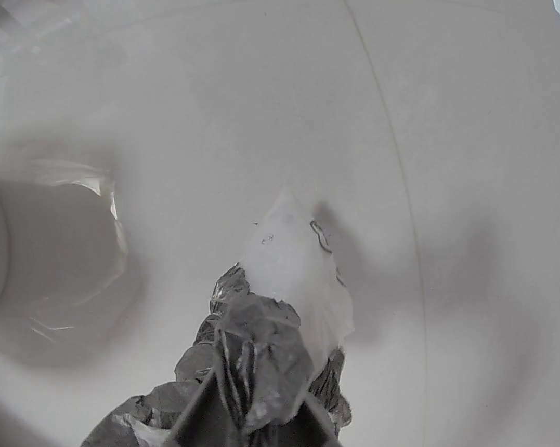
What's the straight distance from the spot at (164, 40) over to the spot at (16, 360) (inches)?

about 16.9 inches

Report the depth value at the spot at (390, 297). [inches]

about 10.9 inches

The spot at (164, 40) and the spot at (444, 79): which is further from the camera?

the spot at (444, 79)

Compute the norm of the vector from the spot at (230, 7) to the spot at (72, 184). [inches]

about 10.5 inches

